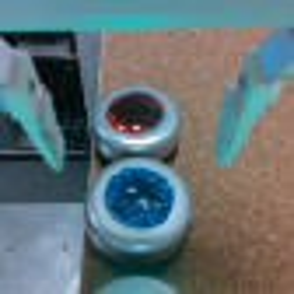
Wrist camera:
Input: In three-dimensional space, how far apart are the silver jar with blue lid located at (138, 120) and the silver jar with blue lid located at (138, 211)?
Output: 7.7 cm
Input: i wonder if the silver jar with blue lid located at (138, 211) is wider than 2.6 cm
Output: yep
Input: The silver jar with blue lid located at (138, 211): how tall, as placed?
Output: 4.5 cm
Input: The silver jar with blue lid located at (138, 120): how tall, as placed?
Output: 4.2 cm
